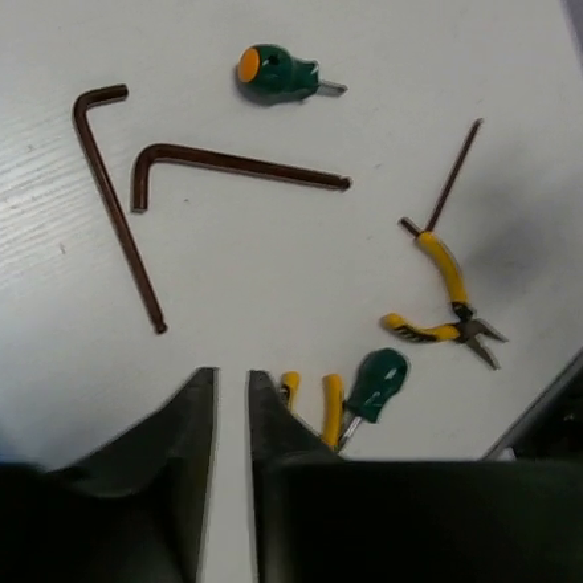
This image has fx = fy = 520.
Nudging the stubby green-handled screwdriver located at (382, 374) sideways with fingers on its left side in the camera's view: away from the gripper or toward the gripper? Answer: Away from the gripper.
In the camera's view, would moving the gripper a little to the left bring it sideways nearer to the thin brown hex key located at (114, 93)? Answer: Yes.
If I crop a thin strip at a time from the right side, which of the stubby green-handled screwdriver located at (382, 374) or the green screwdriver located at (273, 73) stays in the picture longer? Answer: The green screwdriver.
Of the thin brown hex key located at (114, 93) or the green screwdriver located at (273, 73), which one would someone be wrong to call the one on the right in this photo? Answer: The thin brown hex key.
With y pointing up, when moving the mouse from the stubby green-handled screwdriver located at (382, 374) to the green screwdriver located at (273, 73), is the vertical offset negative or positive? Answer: Positive.
